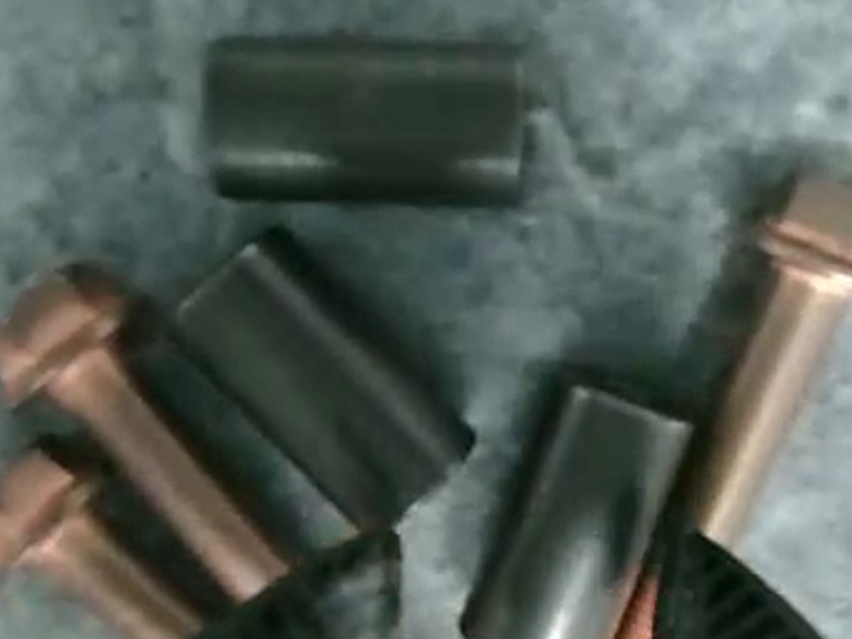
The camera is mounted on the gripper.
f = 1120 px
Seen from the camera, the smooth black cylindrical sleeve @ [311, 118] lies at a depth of 12 centimetres.
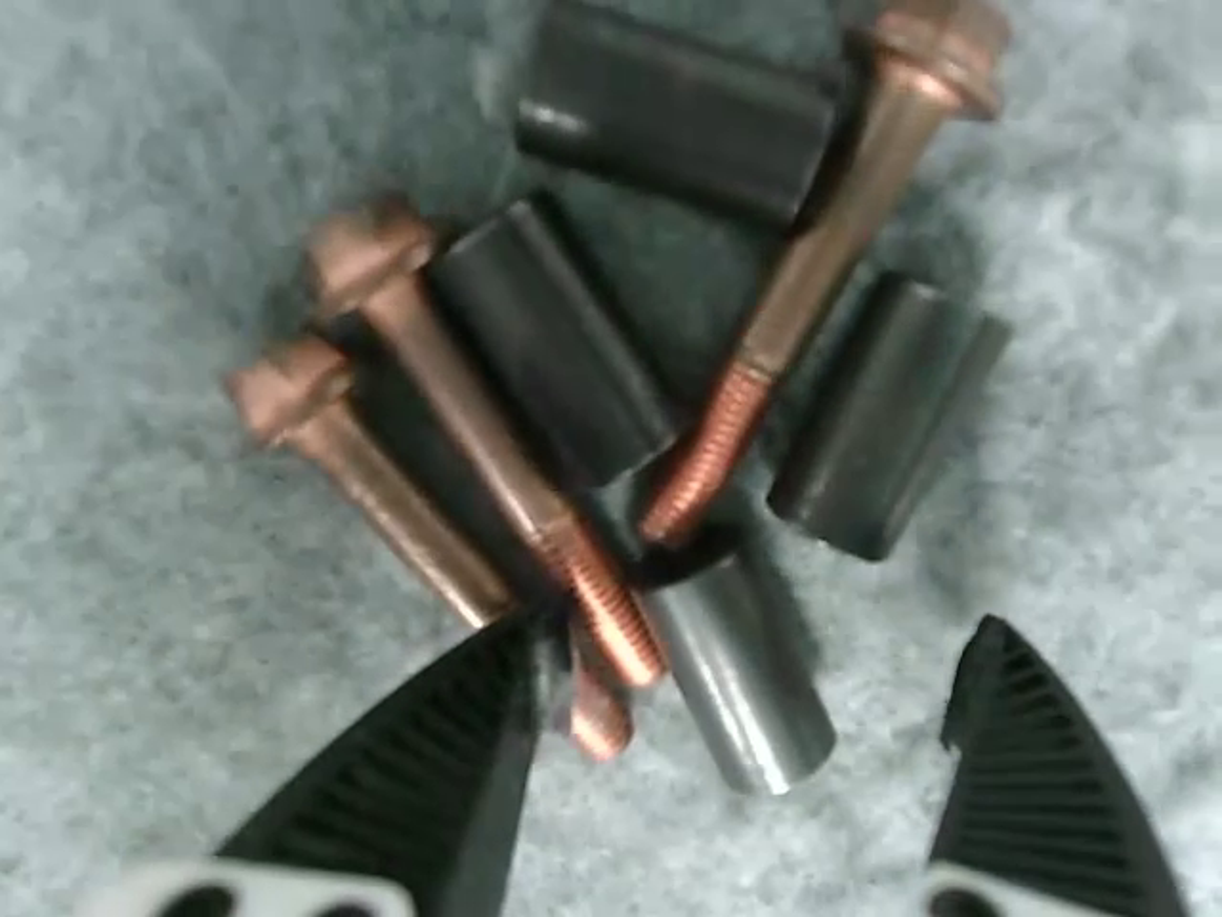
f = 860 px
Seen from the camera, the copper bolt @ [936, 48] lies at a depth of 9 centimetres.
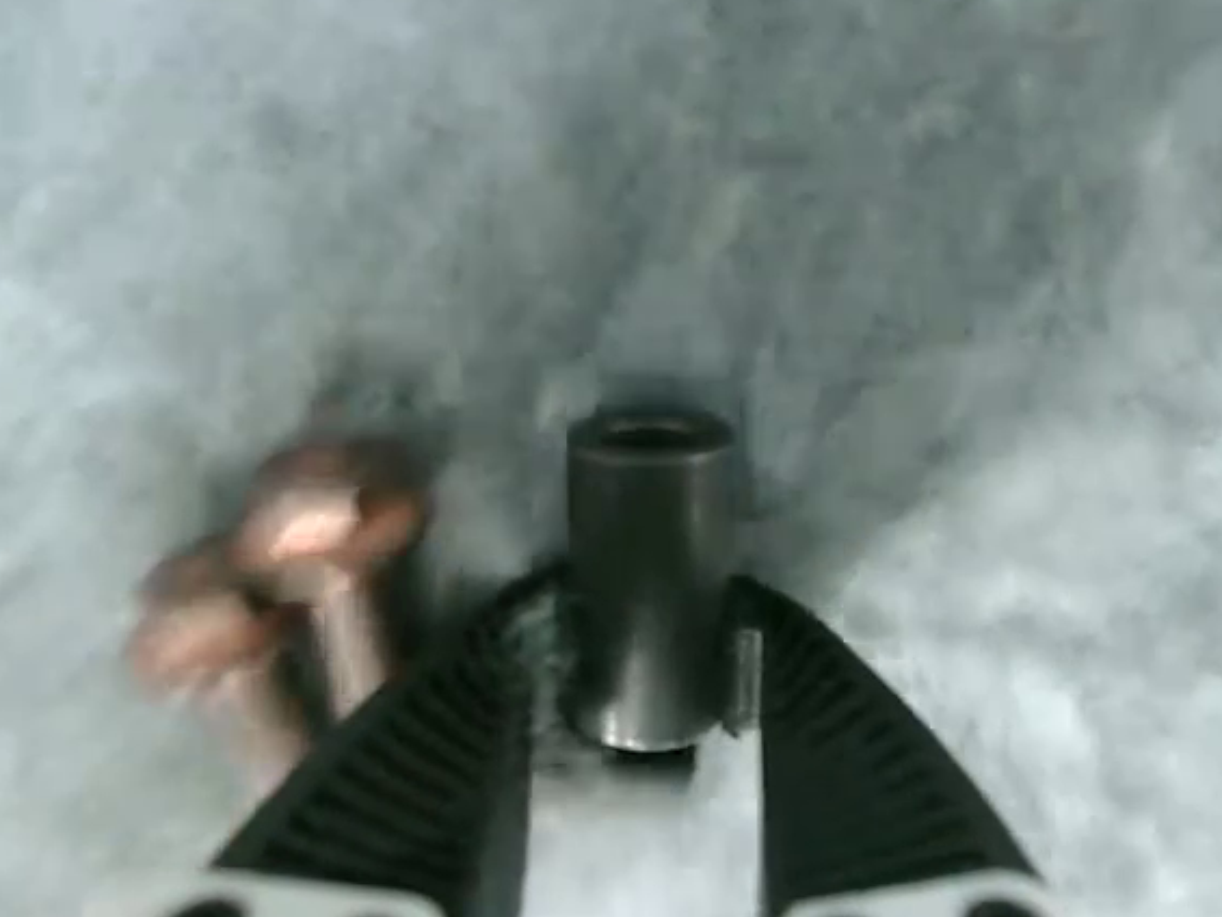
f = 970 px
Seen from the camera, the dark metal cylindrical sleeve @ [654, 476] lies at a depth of 10 centimetres.
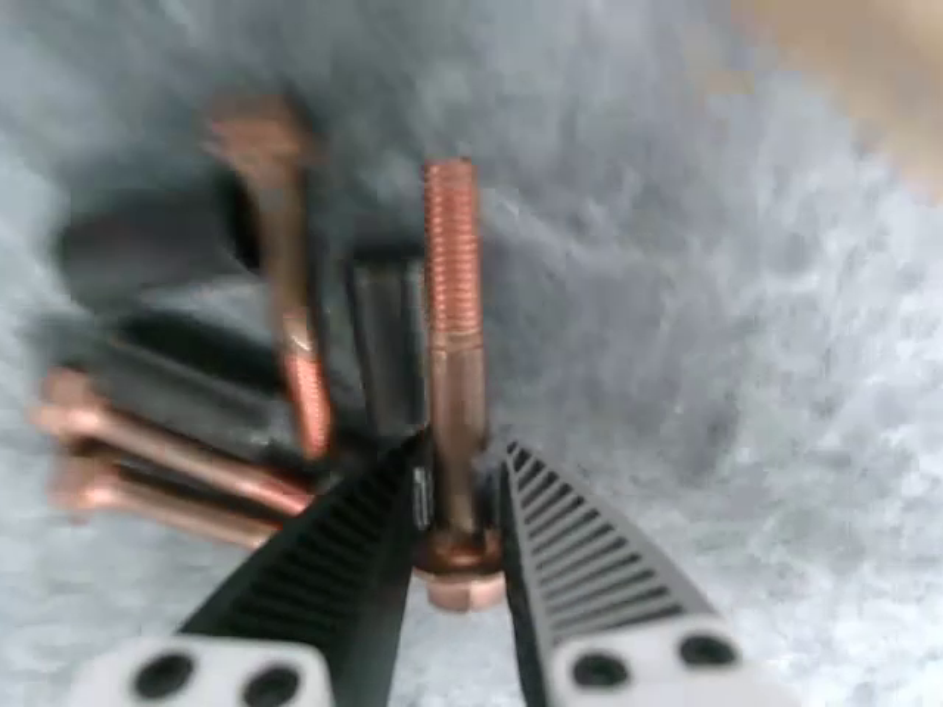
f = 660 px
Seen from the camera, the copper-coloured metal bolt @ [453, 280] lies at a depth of 12 centimetres.
